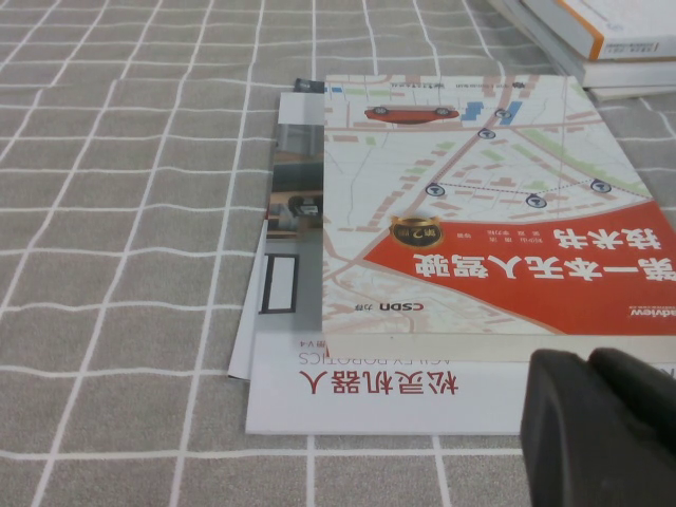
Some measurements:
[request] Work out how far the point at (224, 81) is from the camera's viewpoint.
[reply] 49.6 cm
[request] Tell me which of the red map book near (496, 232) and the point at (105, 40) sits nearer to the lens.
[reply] the red map book near (496, 232)
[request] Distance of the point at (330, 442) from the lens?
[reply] 25.3 cm
